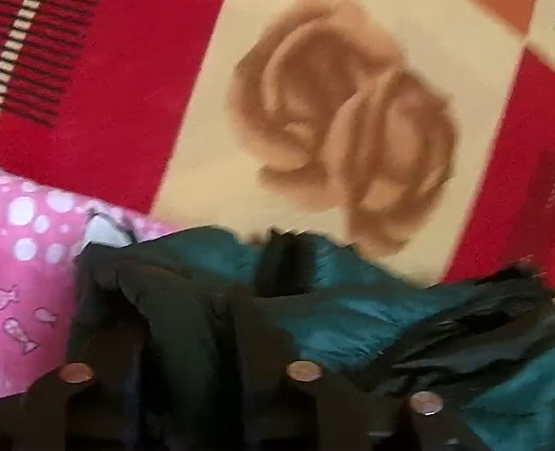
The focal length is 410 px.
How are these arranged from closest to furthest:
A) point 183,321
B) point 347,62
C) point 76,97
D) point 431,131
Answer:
point 183,321 → point 76,97 → point 347,62 → point 431,131

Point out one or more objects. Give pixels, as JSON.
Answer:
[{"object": "dark teal quilted jacket", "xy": [388, 309]}]

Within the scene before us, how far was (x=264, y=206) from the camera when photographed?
0.965 feet

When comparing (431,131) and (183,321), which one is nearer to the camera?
(183,321)

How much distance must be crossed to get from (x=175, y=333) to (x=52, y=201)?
0.174 m

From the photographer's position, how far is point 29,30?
217 mm

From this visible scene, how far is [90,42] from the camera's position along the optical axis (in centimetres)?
23.4

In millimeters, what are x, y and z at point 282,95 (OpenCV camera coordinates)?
(6, -90, 273)

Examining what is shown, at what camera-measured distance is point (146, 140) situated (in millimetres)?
261

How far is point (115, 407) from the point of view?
70 mm

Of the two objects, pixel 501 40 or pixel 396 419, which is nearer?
pixel 396 419

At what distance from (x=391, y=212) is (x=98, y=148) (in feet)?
0.760

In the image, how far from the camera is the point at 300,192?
0.979 feet

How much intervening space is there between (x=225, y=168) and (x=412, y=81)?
0.532 ft

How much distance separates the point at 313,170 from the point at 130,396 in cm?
24.2

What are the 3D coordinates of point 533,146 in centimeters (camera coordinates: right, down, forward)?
(26.5, -7.0, 34.6)

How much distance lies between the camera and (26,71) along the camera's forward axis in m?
0.224

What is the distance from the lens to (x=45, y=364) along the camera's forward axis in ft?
0.556
